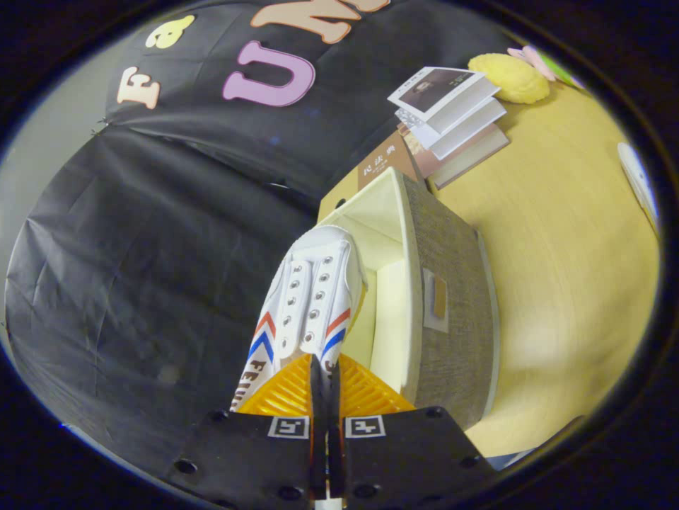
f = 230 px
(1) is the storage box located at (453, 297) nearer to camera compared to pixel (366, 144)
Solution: yep
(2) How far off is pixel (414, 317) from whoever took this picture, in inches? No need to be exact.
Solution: approx. 5 in
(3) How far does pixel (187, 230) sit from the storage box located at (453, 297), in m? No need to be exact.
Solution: approx. 0.88 m
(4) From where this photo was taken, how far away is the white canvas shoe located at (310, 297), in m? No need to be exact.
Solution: approx. 0.14 m
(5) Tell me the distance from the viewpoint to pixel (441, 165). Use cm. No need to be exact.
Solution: approx. 34 cm
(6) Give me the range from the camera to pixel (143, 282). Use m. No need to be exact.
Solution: approx. 0.56 m
